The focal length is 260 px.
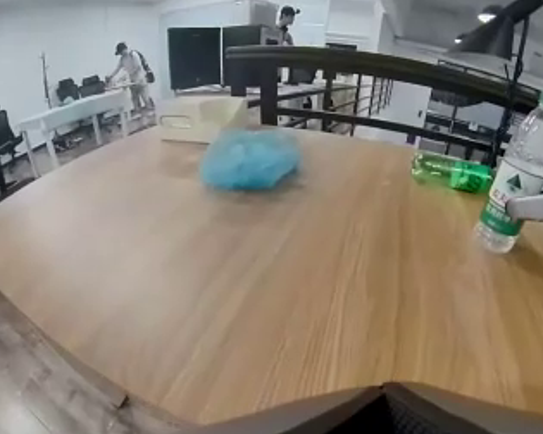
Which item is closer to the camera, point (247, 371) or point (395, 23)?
point (247, 371)

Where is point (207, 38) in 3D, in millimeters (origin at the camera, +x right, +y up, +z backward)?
(-546, 1316, -1888)

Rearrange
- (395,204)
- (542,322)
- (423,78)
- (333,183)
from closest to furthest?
1. (542,322)
2. (395,204)
3. (333,183)
4. (423,78)

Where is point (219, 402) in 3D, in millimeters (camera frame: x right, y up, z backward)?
(-44, -124, -160)

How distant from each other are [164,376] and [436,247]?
1.058ft

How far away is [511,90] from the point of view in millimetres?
402

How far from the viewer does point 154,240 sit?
1.113 feet

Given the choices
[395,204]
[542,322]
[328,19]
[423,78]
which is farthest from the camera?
[328,19]

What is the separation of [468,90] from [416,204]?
621 mm

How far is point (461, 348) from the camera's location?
0.158 m

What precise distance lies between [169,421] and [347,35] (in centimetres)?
542.8

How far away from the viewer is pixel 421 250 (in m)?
0.278

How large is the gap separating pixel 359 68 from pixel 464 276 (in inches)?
32.08

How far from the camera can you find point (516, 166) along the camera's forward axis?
0.214 metres

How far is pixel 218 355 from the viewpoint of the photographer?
19.3 centimetres

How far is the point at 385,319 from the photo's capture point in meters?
0.200

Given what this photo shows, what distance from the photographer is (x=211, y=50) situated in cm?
194.8

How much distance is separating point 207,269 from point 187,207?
0.503 ft

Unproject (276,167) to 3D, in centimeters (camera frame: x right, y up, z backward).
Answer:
(0.7, 8.2, -45.0)

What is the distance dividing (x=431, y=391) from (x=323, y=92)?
224.4cm

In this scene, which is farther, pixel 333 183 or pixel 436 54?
pixel 436 54

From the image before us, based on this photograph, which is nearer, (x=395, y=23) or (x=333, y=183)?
(x=333, y=183)

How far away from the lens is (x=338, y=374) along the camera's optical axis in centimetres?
16.4
